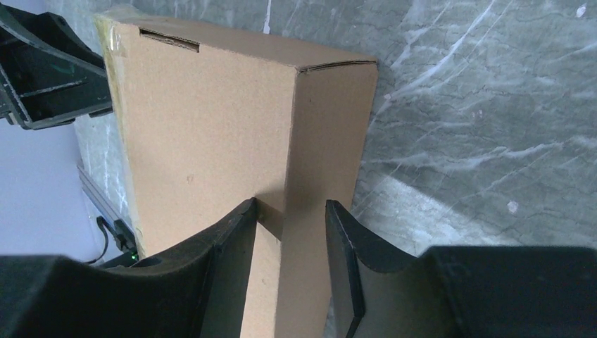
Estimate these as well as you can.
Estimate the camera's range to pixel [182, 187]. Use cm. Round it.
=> 20 cm
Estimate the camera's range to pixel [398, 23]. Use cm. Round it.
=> 14 cm
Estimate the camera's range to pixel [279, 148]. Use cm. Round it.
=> 13 cm
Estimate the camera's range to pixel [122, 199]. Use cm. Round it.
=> 52 cm
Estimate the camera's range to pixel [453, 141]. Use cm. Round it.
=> 14 cm
